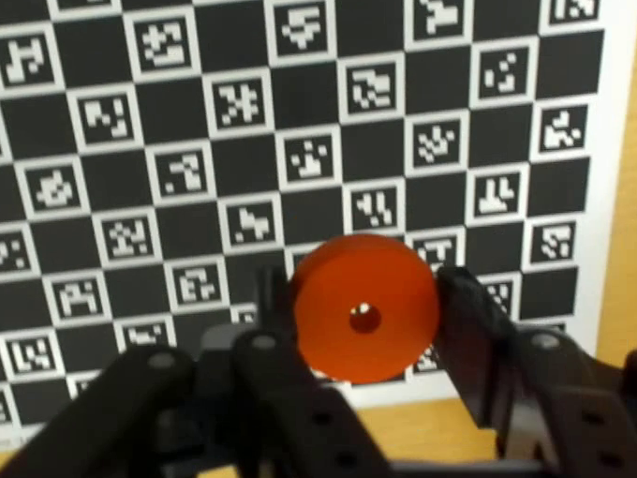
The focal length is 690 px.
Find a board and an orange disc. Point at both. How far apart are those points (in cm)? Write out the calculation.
Board: at (35, 96), depth ≈ 20.1 cm
Orange disc: at (368, 308), depth ≈ 16.8 cm
Difference across the image ≈ 10.8 cm
Depth difference = 20.1 - 16.8 = 3.3 cm
Distance = √(difference across the image² + depth difference²) = √(10.8² + 3.3²) = 11.3 cm
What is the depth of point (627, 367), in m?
0.120
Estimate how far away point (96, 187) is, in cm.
21.4
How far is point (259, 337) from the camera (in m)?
0.127
